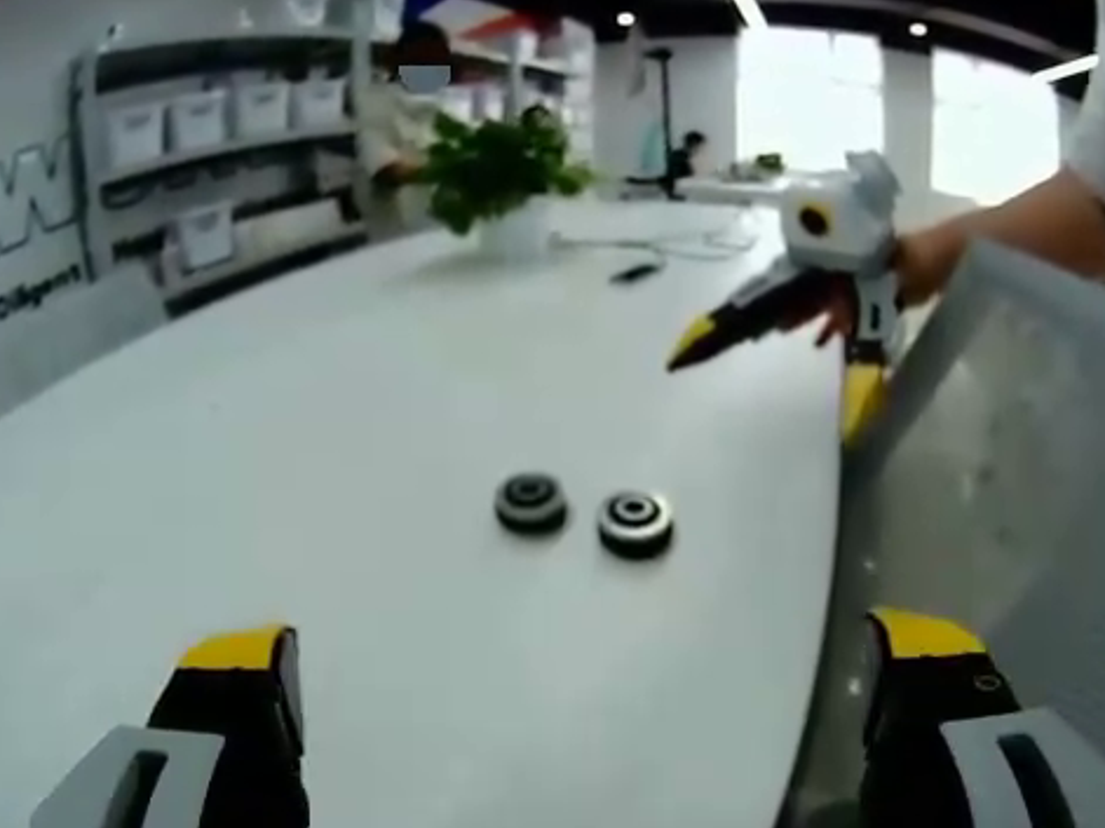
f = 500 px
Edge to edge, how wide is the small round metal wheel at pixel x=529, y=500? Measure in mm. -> 41
